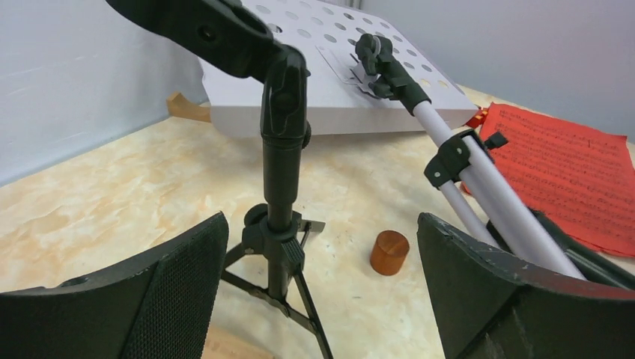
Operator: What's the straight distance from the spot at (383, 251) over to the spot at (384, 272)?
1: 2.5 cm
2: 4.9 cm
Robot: 1
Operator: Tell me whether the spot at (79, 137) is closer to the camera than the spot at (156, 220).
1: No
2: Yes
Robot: 1
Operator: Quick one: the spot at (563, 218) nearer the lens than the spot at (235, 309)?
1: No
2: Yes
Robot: 1
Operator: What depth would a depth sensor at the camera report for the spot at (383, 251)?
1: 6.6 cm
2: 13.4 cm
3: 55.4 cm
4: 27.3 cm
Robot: 4
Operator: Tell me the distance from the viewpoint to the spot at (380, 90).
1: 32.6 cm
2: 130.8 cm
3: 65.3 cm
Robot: 1
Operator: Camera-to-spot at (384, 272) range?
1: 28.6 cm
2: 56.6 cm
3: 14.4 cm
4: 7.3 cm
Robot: 1
